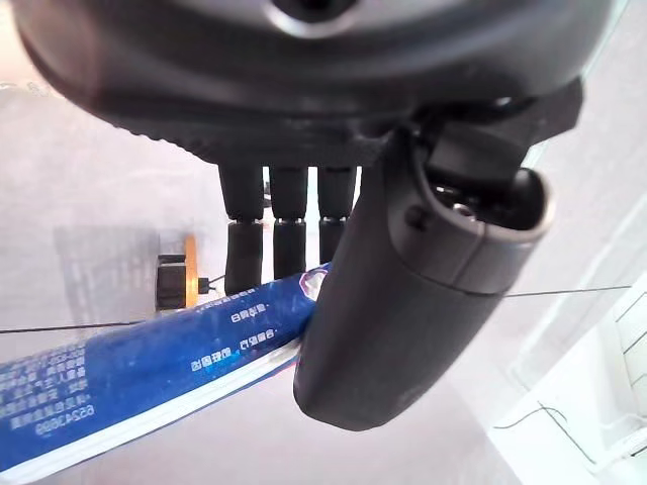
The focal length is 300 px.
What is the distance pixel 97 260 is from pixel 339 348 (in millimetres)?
460

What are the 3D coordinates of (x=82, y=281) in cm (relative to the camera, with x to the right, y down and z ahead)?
(-33.1, 4.0, 42.0)

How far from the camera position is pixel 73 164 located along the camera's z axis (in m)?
0.337

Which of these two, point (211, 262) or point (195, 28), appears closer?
point (195, 28)

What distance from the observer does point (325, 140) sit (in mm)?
67

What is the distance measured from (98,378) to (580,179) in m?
0.740

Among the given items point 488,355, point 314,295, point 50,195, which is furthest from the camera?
point 488,355

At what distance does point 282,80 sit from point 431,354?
5.6 centimetres

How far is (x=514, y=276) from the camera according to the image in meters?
0.052

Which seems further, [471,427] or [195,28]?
[471,427]

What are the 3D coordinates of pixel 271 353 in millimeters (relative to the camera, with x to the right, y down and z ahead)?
(-14, 27, 81)

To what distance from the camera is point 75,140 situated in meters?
0.325

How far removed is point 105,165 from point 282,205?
0.315 m

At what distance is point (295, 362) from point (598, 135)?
2.257 feet

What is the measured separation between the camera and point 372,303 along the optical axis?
5.7 cm

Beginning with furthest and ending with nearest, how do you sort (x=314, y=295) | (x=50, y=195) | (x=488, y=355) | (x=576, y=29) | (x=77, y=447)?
(x=488, y=355) > (x=50, y=195) > (x=314, y=295) > (x=77, y=447) > (x=576, y=29)

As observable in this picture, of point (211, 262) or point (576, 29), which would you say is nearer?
point (576, 29)

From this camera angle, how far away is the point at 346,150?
0.092 m

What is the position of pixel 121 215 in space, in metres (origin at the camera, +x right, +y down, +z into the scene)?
(-0.256, -0.046, 0.388)

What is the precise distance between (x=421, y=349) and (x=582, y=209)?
755mm

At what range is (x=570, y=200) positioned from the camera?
0.588 metres

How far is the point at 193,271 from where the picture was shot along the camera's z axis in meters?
0.337

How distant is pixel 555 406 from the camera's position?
1.122 m
